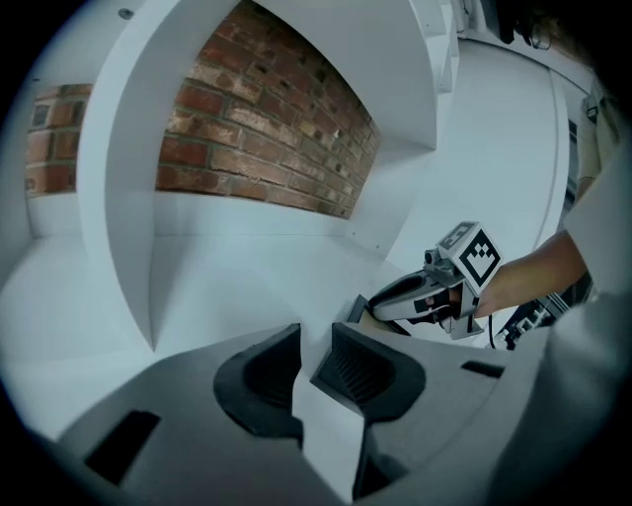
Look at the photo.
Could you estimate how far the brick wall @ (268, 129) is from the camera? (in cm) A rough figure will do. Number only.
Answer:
32
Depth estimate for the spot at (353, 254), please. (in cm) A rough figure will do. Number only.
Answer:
53
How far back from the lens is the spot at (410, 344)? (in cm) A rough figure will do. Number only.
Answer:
6
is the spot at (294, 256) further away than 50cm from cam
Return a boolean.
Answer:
False
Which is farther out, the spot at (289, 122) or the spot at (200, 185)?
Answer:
spot at (289, 122)
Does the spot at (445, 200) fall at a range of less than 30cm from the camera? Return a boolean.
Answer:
False
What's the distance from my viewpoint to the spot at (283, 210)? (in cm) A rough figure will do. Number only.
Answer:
41
